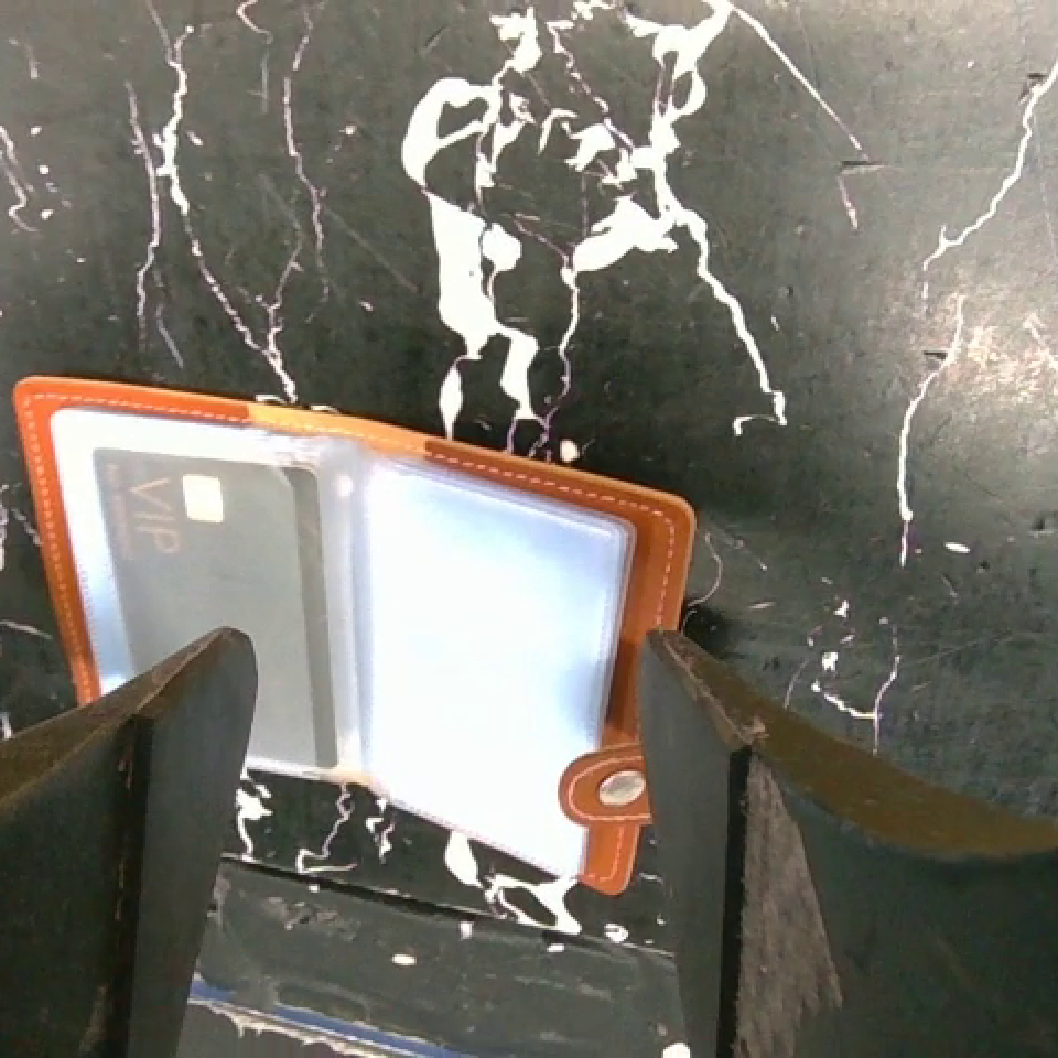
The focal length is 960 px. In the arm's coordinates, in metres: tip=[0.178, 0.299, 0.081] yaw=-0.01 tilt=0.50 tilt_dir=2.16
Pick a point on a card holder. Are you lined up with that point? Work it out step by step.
Card holder: pixel (444, 578)
Going straight down, the gripper lands at: (514, 527)
Offset right in the image: about -0.016 m
Offset up in the image: about -0.014 m
Image right, in the arm's axes = (cos(yaw), sin(yaw)) = (cos(-0.01), sin(-0.01)) = (1.000, -0.010)
Image up, in the arm's axes = (-sin(yaw), cos(yaw)) = (0.010, 1.000)
Move = offset right * image right + offset up * image up = -0.016 * (1.000, -0.010) + (-0.014) * (0.010, 1.000) = (-0.016, -0.014) m
New position = tip + move = (0.178, 0.299) + (-0.016, -0.014) = (0.162, 0.285) m
Length of the move = sqrt((-0.016)^2 + (-0.014)^2) = 0.021 m
Lined up (within 0.02 m)? 0.021 >= 0.02, so no
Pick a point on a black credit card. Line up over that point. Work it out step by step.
Black credit card: pixel (210, 519)
Going straight down, the gripper lands at: (514, 527)
Offset right in the image: about -0.073 m
Offset up in the image: about -0.011 m
Image right, in the arm's axes = (cos(yaw), sin(yaw)) = (cos(-0.01), sin(-0.01)) = (1.000, -0.010)
Image up, in the arm's axes = (-sin(yaw), cos(yaw)) = (0.010, 1.000)
Move = offset right * image right + offset up * image up = -0.073 * (1.000, -0.010) + (-0.011) * (0.010, 1.000) = (-0.073, -0.010) m
New position = tip + move = (0.178, 0.299) + (-0.073, -0.010) = (0.105, 0.289) m
Length of the move = sqrt((-0.073)^2 + (-0.010)^2) = 0.074 m
Lined up before moving (within 0.02 m)? 0.074 >= 0.02, so no
